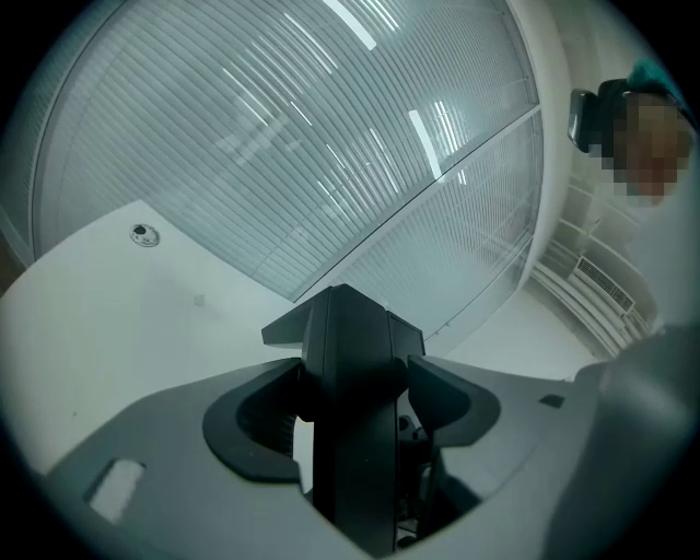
Guess how far the telephone at (348, 372) is from the lens. Tell me briefly.

89 mm or so.

260 mm — is pixel (308, 196) closer than that to the camera?

no

depth of pixel (235, 209)
Tell me briefly.

About 336 mm from the camera.

What distance separates pixel (308, 196) from the telephone at (348, 372)? Tell me briefly.

Around 419 mm, point to point.

Looking at this photo, would you say pixel (457, 151) is nearer to the camera than pixel (220, 358)?

no

From this vantage point, how far off is pixel (321, 370)? Tell me briefly.

Approximately 88 mm.

Find which of pixel (247, 216) and pixel (353, 308) lies farther from the camera. Tell me briefly.

Farther: pixel (247, 216)

